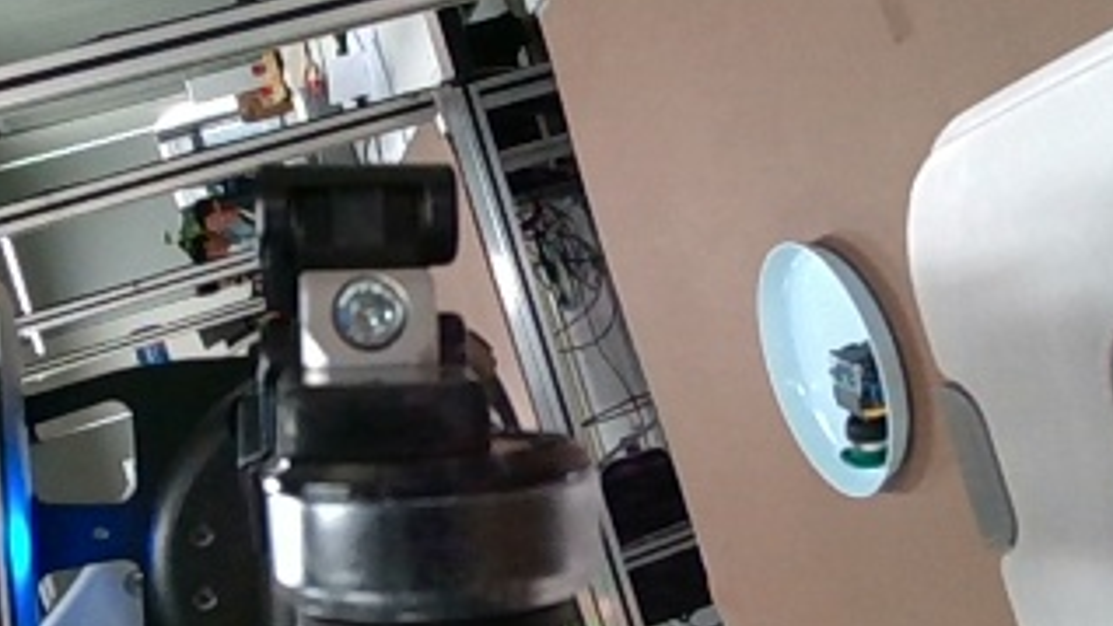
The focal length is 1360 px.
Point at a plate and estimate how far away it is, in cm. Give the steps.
Position in the image: (817, 306)
Opposite edges: (792, 244), (874, 489)
Apparent size = √((874 - 792)² + (489 - 244)²) = 258 px
Actual size ≈ 17.8 cm
Depth = focal length × actual size / apparent size = 1360 × 17.8 / 258 = 93.8 cm
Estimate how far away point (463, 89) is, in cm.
211.4
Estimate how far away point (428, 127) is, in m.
2.350
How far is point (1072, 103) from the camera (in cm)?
37.4
